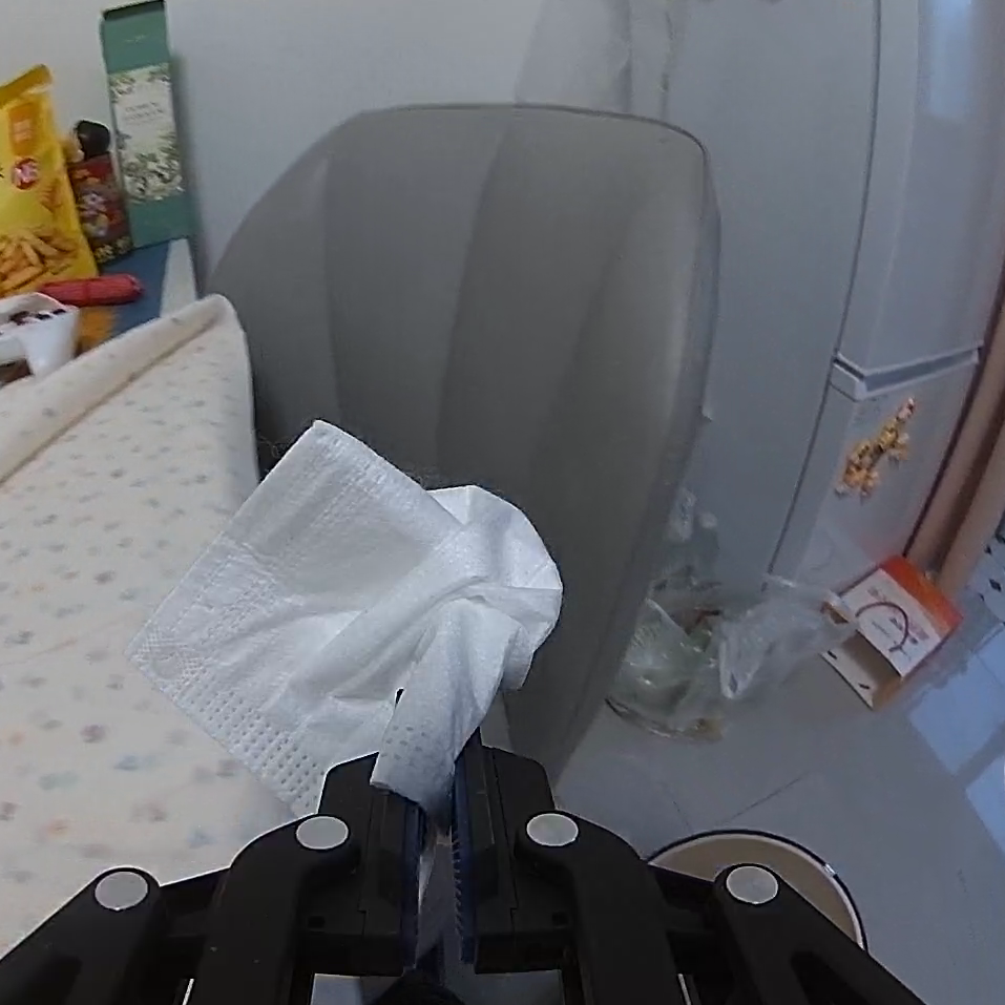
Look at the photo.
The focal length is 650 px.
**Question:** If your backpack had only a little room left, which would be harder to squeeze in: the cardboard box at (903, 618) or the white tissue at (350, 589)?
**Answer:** the cardboard box

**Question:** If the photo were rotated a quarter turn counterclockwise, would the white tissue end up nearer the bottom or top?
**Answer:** bottom

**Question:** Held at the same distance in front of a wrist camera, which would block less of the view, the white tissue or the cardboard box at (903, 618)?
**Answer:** the white tissue

